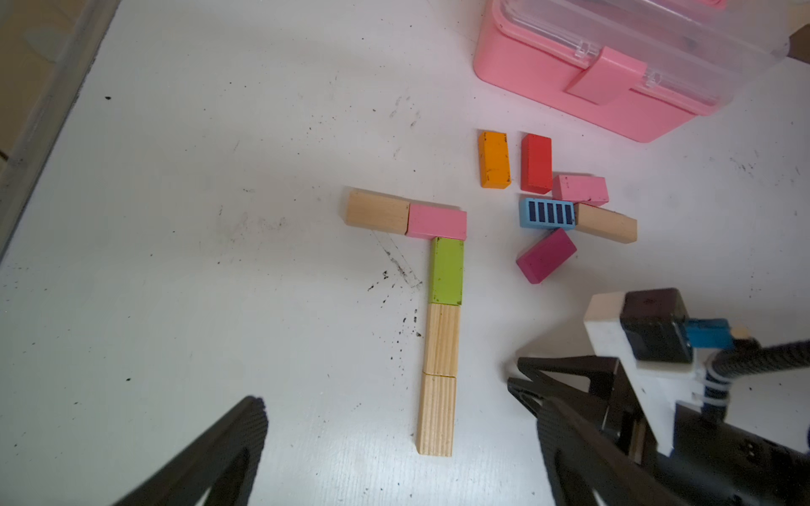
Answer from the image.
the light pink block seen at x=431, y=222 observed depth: 27.6 cm
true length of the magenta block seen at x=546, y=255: 6.3 cm
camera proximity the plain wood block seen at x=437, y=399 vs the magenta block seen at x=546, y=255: the plain wood block
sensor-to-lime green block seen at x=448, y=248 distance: 27.4 cm
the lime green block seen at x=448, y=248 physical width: 3.0 cm
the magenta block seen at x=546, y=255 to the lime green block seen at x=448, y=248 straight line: 10.5 cm
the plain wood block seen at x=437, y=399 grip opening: 3.1 cm
